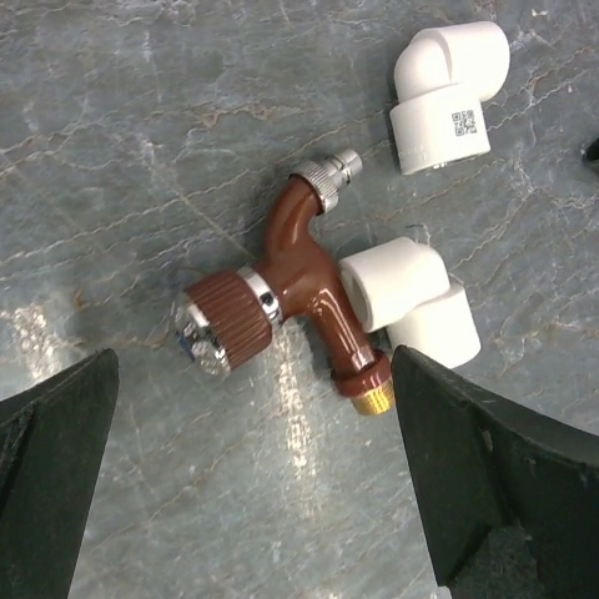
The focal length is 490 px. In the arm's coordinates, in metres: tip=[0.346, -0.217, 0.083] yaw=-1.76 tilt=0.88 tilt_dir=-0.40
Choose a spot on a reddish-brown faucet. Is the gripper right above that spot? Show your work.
Reddish-brown faucet: pixel (230, 312)
Where the gripper would land: (234, 349)
Error right in the image: about -0.001 m
Error up in the image: about 0.013 m
Image right, in the arm's axes = (cos(yaw), sin(yaw)) = (cos(-1.76), sin(-1.76)) = (-0.188, -0.982)
Image up, in the arm's axes = (-sin(yaw), cos(yaw)) = (0.982, -0.188)
Move = error right * image right + error up * image up = -0.001 * (-0.188, -0.982) + 0.013 * (0.982, -0.188) = (0.013, -0.001) m
Goal = tip + move = (0.346, -0.217) + (0.013, -0.001) = (0.359, -0.218) m
Length of the move = sqrt(0.013^2 + (-0.001)^2) = 0.013 m
Lined up (within 0.02 m)? 0.013 < 0.02, so yes
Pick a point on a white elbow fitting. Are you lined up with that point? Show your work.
White elbow fitting: pixel (451, 69)
Where the gripper would land: (234, 349)
Error right in the image: about 0.089 m
Error up in the image: about 0.111 m
Image right, in the arm's axes = (cos(yaw), sin(yaw)) = (cos(-1.76), sin(-1.76)) = (-0.188, -0.982)
Image up, in the arm's axes = (-sin(yaw), cos(yaw)) = (0.982, -0.188)
Move = error right * image right + error up * image up = 0.089 * (-0.188, -0.982) + 0.111 * (0.982, -0.188) = (0.092, -0.108) m
Goal = tip + move = (0.346, -0.217) + (0.092, -0.108) = (0.438, -0.325) m
Length of the move = sqrt(0.092^2 + (-0.108)^2) = 0.142 m
Lined up (within 0.02 m)? 0.142 >= 0.02, so no
